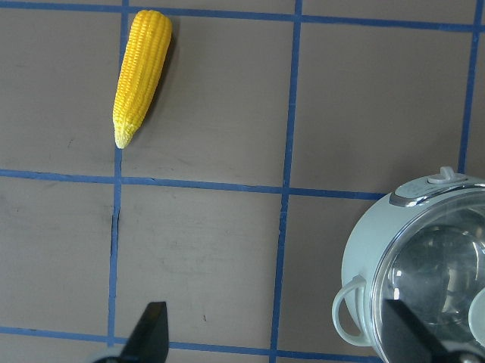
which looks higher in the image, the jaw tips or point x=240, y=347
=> The jaw tips are higher in the image.
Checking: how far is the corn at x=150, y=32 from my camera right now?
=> Depth: 0.443 m.
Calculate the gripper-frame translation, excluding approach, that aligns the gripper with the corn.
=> Move 0.132 m to the left and 0.217 m up to align with the corn.
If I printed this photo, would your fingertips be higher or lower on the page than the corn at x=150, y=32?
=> The fingertips are lower in the photo.
